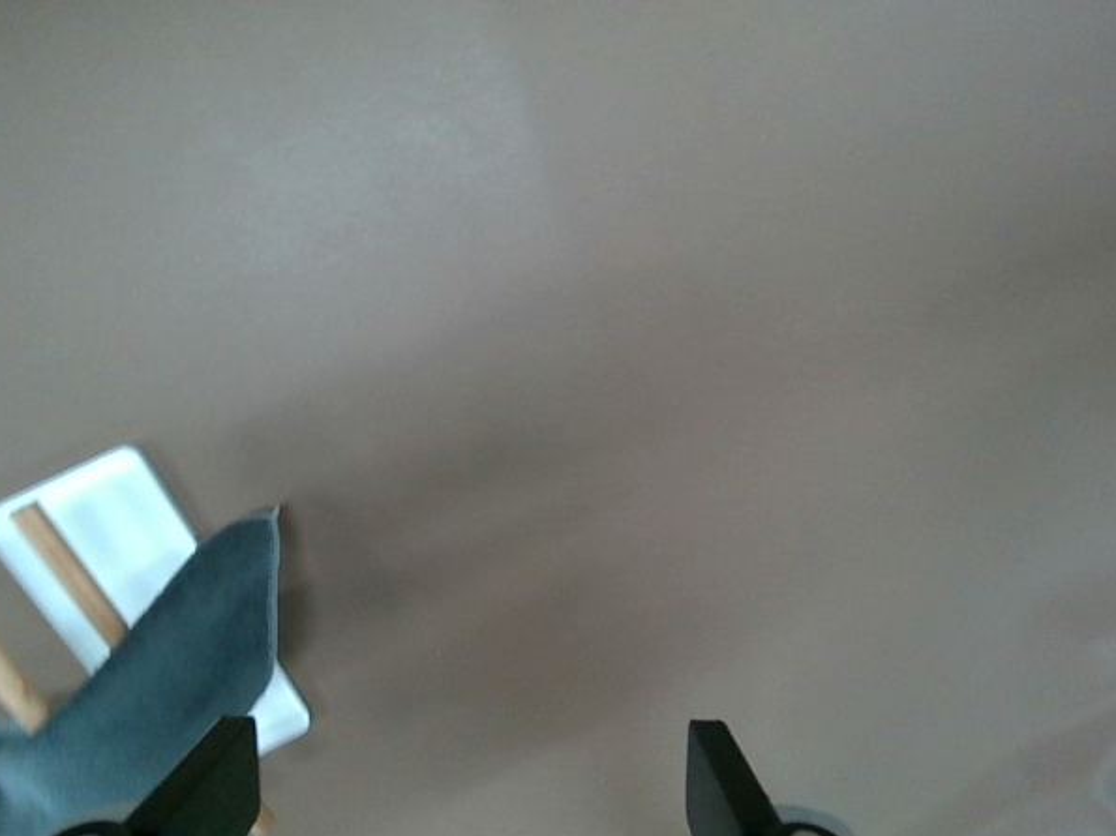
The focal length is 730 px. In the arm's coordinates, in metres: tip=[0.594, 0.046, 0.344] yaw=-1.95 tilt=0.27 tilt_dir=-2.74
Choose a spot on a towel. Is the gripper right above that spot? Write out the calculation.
Towel: pixel (194, 660)
Where the gripper would land: (409, 414)
Offset right in the picture ≈ -0.134 m
Offset up in the picture ≈ -0.115 m
Picture right, in the arm's axes = (cos(yaw), sin(yaw)) = (cos(-1.95), sin(-1.95)) = (-0.370, -0.929)
Picture up, in the arm's axes = (-sin(yaw), cos(yaw)) = (0.929, -0.370)
Move = offset right × picture right + offset up × picture up = -0.134 × (-0.370, -0.929) + (-0.115) × (0.929, -0.370) = (-0.057, 0.167) m
Target = tip + move = (0.594, 0.046) + (-0.057, 0.167) = (0.537, 0.213) m
Length of the move = √((-0.057)² + 0.167²) = 0.176 m
Lined up (within 0.02 m)? 0.176 ≥ 0.02, so no
